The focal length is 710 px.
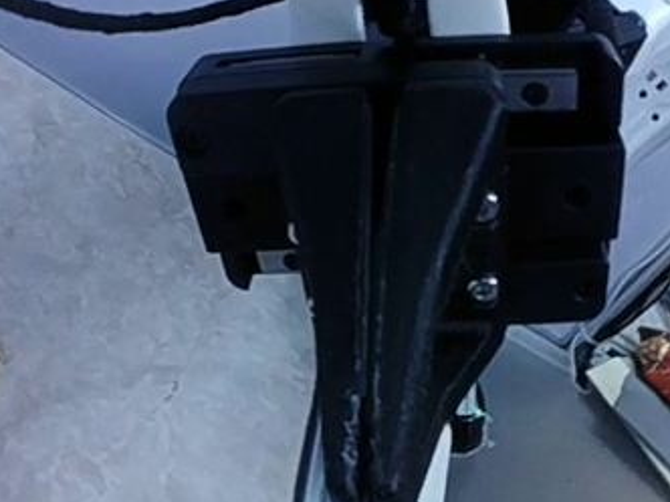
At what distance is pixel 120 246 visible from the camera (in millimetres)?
516

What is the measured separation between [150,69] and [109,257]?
0.23 meters

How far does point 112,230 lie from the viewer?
52.4cm

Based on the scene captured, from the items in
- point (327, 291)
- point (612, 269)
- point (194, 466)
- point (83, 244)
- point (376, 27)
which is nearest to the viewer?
point (327, 291)

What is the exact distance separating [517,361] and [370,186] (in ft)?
2.04

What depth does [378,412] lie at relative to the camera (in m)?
0.10

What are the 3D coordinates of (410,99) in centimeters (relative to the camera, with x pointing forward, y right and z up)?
(13.2, 1.4, 2.8)

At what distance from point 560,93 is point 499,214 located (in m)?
0.03

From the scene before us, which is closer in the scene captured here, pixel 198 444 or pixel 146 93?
pixel 198 444

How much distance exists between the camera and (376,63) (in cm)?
14.5

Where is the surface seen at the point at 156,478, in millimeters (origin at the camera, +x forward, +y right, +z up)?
(395, -106, -132)

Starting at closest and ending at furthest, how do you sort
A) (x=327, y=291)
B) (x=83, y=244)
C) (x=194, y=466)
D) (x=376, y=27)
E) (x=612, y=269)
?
1. (x=327, y=291)
2. (x=376, y=27)
3. (x=194, y=466)
4. (x=83, y=244)
5. (x=612, y=269)

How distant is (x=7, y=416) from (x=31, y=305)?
86 millimetres

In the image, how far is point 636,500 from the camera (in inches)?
25.06

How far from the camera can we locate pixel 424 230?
11.9cm

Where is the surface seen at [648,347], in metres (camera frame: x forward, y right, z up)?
(0.864, 0.407, -0.130)

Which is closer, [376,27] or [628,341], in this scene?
[376,27]

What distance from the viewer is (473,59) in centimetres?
14.9

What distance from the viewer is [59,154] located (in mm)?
551

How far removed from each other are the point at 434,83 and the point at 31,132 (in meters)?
0.50

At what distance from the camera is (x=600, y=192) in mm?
152

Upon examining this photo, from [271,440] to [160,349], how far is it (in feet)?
0.31

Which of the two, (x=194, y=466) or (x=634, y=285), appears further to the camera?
(x=634, y=285)
